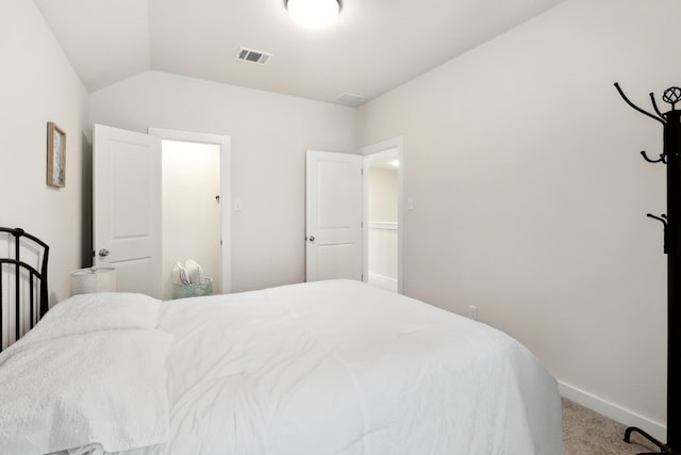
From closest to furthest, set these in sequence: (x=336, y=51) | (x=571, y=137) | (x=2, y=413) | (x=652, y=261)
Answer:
(x=2, y=413) → (x=652, y=261) → (x=571, y=137) → (x=336, y=51)

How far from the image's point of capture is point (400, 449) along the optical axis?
43.9 inches

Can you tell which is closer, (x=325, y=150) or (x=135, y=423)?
(x=135, y=423)

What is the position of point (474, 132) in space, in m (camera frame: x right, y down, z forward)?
(1.14, -0.81, 2.90)

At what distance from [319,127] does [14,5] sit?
2.99 meters

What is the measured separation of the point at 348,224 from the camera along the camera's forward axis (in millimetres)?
4320

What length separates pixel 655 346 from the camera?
6.15ft

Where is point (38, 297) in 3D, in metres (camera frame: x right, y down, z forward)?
(-1.67, 0.39, 1.88)

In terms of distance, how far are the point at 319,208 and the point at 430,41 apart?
211cm

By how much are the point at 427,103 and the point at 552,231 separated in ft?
5.66

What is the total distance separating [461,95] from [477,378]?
2.50 meters

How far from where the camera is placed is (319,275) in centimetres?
414

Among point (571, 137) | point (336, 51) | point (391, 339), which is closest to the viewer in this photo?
point (391, 339)

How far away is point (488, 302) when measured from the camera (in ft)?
9.16

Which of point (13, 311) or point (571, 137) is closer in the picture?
point (13, 311)

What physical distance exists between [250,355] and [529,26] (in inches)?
112

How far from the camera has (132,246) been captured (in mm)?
3076

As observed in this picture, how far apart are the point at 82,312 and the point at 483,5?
290cm

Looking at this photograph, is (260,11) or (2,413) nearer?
(2,413)

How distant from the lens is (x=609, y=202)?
2.06 metres

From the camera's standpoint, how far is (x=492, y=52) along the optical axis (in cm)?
273

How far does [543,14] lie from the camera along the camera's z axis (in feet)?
7.76

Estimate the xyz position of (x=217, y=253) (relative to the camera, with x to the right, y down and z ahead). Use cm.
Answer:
(-168, 35, 464)
